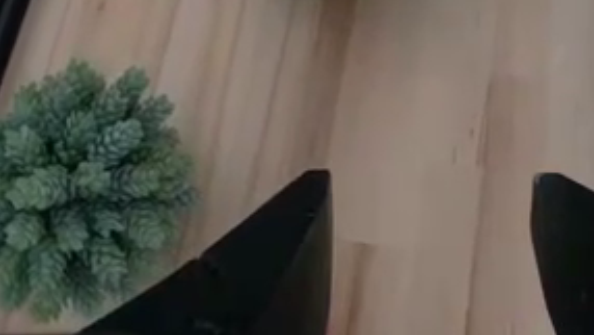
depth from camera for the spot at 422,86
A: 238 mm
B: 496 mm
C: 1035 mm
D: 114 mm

B

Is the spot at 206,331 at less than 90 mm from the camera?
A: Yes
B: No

A

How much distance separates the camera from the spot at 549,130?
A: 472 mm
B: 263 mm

A

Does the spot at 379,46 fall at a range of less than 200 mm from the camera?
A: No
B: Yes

A

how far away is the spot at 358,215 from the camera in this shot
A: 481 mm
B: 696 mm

A

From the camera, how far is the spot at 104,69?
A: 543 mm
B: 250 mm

A

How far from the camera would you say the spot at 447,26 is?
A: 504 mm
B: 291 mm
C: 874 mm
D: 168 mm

A

